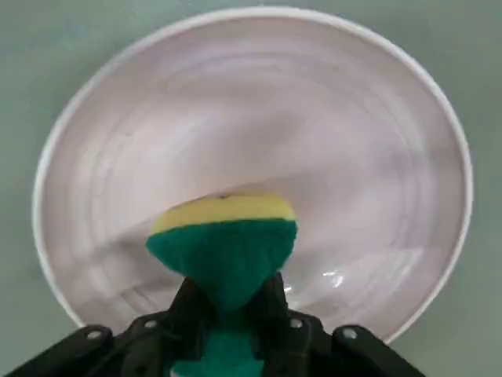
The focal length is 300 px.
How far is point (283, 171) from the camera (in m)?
0.15
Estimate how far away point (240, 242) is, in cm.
13.0
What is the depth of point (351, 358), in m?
0.09
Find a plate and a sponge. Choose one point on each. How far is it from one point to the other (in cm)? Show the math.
Plate: at (353, 156), depth: about 14.7 cm
Sponge: at (223, 247), depth: about 13.0 cm
Gap in the image plane: about 7.4 cm
Depth gap = 14.7 - 13.0 = 1.7 cm
Distance = sqrt(gap in the image plane^2 + depth gap^2) = sqrt(7.4^2 + 1.7^2) = 7.6 cm
